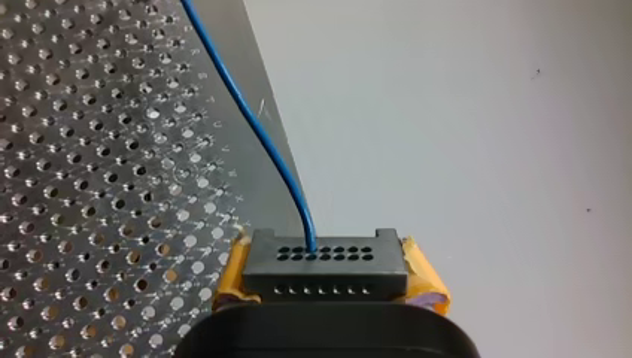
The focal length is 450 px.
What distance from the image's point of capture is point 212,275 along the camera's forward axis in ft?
1.078

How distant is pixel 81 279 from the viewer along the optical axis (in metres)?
0.309

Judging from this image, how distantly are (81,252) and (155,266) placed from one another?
0.164 ft

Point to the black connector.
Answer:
(324, 261)

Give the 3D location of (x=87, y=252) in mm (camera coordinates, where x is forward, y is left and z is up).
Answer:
(313, 160, -42)

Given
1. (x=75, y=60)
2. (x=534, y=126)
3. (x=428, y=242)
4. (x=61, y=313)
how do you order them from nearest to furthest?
(x=61, y=313)
(x=75, y=60)
(x=428, y=242)
(x=534, y=126)

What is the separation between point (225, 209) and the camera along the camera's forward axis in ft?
1.109

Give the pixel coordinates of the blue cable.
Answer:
[257,130]

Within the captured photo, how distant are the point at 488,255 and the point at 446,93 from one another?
15.1 centimetres

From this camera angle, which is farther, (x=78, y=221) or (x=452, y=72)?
(x=452, y=72)

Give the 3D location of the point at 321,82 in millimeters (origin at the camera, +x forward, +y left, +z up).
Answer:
(382, -3, 92)

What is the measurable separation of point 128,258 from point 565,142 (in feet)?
1.306

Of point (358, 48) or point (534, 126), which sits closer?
point (358, 48)

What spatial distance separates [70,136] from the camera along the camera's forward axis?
12.67 inches

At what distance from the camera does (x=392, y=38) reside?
0.403 meters

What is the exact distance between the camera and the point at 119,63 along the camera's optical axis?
336 mm

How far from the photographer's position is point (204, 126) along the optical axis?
1.128 ft

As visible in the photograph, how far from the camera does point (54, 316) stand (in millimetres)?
304

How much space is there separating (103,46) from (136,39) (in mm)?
24
